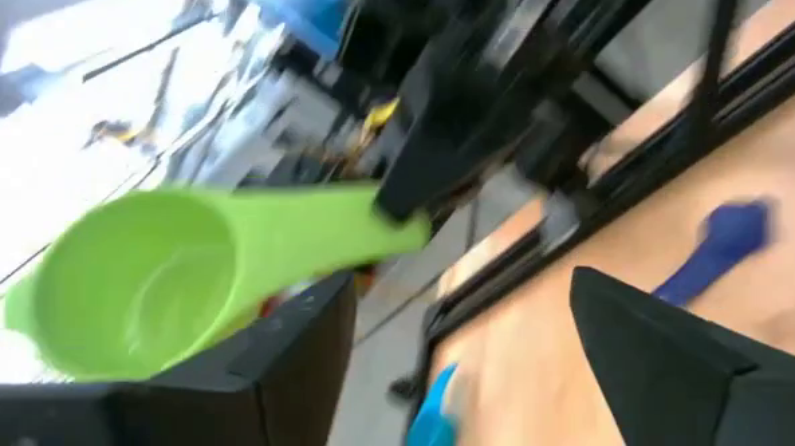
| tool tip to the green cup along axis | 5 cm |
| lateral move to align with the green cup | 12 cm left |
